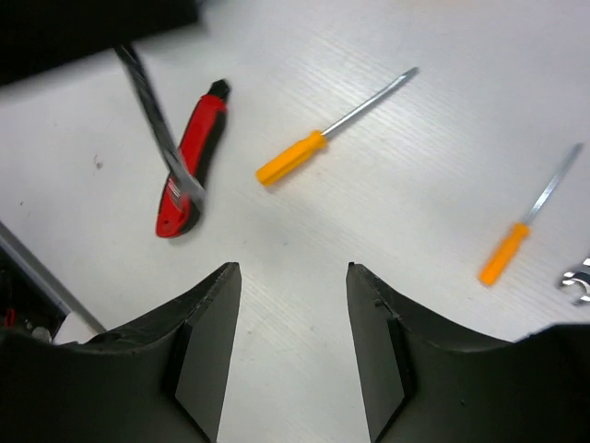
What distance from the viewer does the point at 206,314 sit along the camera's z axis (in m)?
0.099

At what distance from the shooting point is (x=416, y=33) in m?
0.294

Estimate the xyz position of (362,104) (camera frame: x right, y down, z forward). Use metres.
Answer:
(0.059, -0.096, 0.304)

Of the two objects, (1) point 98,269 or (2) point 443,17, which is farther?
(1) point 98,269

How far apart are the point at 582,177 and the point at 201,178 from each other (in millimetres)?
305

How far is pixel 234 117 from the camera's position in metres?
0.344

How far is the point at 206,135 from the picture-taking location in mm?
334

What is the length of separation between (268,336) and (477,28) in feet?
1.005

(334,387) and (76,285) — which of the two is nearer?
(334,387)

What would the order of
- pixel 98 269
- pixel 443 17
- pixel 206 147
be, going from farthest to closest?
pixel 98 269 > pixel 206 147 > pixel 443 17

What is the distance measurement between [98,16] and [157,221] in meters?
0.250

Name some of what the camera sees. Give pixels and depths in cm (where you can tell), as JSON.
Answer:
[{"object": "knife", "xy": [191, 161]}, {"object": "held wrench", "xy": [163, 138]}, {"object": "table", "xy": [304, 231], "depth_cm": 31.9}]

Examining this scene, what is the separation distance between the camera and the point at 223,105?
0.340 m

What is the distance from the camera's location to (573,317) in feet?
0.831

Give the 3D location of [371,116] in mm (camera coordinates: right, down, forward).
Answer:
(66, -86, 303)

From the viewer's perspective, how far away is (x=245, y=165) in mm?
339

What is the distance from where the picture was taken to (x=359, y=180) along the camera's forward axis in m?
0.305

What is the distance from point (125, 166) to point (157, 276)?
0.399ft
